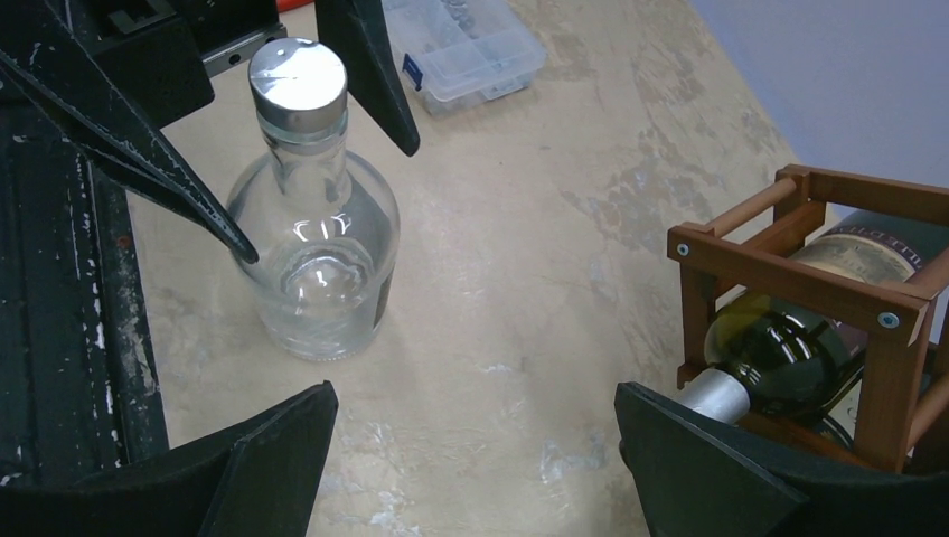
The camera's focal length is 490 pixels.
To slide the bottle at (311, 204) to the horizontal centre of the photo, which way should it move, right or left?
Answer: right
Splitting the photo into two halves along a vertical line through the gripper, is the bottle at (311, 204) found in the left or right part?
Answer: left
